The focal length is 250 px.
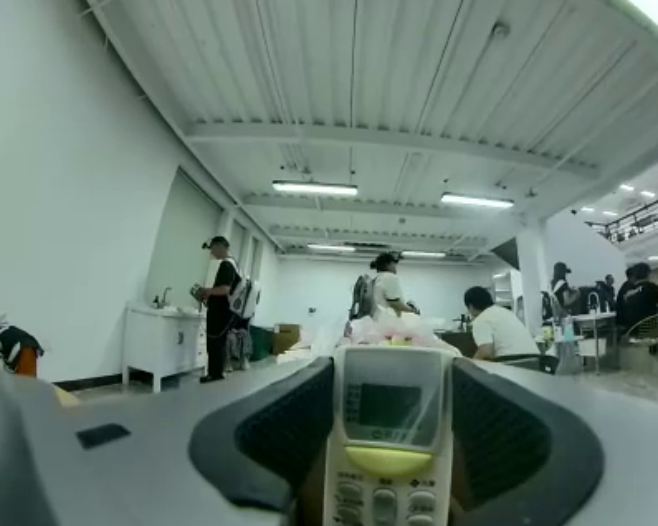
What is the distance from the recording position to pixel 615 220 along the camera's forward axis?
2572 millimetres

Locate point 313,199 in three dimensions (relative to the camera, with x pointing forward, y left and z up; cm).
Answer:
(435.9, 29.6, 110.8)

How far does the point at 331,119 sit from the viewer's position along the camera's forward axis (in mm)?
2473

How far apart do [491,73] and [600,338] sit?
356.4 cm

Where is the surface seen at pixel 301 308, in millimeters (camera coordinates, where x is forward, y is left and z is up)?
(5059, 549, -900)

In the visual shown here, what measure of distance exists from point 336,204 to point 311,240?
1.06 metres

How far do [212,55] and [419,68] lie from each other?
1842 millimetres

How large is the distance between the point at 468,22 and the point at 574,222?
4.05 m

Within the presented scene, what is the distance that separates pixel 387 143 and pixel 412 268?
2797mm

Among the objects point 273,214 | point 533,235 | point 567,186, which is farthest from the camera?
point 273,214

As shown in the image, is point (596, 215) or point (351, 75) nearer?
point (351, 75)

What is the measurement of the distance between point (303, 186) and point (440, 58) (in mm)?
2261

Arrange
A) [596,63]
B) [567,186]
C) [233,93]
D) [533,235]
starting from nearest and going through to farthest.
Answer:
[596,63], [233,93], [567,186], [533,235]

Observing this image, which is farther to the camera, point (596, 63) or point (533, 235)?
point (533, 235)

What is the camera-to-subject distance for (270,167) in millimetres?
3580

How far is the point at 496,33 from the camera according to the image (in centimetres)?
111.6

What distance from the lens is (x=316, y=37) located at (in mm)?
1548

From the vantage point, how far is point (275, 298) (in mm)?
5186

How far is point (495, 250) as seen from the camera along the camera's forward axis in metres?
4.15

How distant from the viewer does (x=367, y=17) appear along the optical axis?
1.31m

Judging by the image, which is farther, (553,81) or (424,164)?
(424,164)

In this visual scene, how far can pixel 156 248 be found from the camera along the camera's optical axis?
288.3 cm

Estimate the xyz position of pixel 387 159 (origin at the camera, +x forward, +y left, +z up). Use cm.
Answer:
(304.7, -73.7, 136.2)
